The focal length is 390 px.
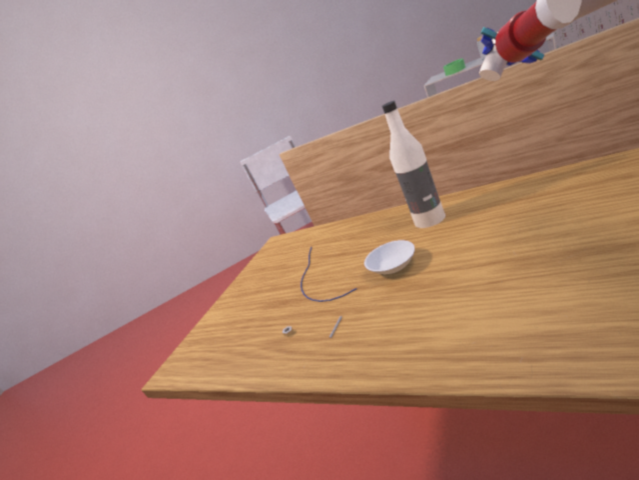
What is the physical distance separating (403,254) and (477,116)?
0.609m

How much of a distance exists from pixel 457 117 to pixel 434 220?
472mm

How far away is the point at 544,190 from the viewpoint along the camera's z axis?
86.1 cm

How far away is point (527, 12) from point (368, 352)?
55.4cm

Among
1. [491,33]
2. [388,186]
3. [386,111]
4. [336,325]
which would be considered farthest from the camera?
[388,186]

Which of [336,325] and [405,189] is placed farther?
[405,189]

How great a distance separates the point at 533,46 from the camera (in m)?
0.574

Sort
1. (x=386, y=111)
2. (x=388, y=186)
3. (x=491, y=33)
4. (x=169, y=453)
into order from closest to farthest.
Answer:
(x=491, y=33) → (x=386, y=111) → (x=388, y=186) → (x=169, y=453)

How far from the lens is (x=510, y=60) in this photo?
23.87 inches

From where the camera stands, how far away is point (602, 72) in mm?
1037

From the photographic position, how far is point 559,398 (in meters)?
0.460

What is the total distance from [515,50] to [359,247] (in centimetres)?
55.5

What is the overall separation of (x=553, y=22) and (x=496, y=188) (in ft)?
1.671

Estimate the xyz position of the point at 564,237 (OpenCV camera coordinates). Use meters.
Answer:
(0.438, -0.004, 0.697)

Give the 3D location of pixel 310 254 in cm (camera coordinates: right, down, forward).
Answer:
(-2.7, 4.1, 109.6)

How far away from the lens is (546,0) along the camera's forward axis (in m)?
0.477

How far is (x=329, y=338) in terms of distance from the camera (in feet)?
2.416

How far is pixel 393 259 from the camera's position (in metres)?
0.875

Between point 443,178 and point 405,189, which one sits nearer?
point 405,189

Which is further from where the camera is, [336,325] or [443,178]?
[443,178]

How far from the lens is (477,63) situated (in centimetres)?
209.3

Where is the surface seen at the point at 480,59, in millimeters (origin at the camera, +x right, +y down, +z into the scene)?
(892, -997, 2158)

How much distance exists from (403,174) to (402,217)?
18.1 centimetres
